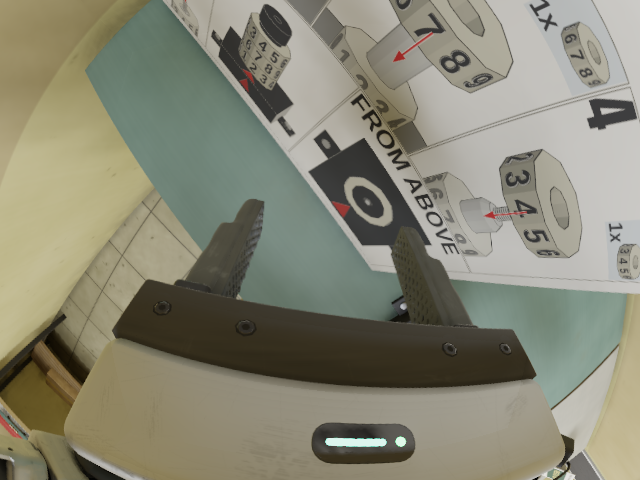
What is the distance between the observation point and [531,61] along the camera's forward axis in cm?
7.0

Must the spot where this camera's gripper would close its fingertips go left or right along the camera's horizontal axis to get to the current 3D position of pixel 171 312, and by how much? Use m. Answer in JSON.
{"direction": "left", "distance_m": 0.040}

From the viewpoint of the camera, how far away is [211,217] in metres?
0.295

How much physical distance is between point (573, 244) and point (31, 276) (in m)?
1.271

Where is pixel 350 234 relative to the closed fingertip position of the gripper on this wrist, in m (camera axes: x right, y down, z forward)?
(0.026, 0.000, 0.140)

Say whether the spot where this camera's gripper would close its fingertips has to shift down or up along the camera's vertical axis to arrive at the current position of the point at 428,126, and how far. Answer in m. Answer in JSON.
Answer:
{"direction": "up", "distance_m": 0.055}

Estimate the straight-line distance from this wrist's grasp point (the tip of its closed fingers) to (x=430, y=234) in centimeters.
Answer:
8.7

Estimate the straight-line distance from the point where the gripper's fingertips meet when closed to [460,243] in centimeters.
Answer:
9.4

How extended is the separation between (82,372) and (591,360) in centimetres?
295.8

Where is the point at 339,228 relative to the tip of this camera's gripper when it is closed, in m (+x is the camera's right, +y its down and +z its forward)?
(0.015, -0.006, 0.151)

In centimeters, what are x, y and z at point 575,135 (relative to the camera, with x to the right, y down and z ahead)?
(10.5, -4.3, 7.4)

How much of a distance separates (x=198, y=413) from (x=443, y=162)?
6.17 inches

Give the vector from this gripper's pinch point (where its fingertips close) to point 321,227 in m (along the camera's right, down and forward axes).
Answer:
(-0.005, -0.007, 0.150)

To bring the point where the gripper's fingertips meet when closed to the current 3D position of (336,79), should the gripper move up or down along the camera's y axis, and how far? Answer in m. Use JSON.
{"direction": "up", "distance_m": 0.095}

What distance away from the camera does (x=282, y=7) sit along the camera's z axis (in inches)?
5.25

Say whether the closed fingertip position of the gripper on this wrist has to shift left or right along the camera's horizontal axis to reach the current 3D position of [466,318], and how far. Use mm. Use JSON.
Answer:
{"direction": "right", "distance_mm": 49}

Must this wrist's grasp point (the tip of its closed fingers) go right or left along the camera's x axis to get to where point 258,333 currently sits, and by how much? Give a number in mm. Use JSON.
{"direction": "left", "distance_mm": 20}

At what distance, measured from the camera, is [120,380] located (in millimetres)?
38

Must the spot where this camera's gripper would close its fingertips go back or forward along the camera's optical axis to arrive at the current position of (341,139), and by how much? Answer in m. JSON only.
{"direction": "forward", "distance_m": 0.043}

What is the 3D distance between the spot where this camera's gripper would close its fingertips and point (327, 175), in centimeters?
10.6
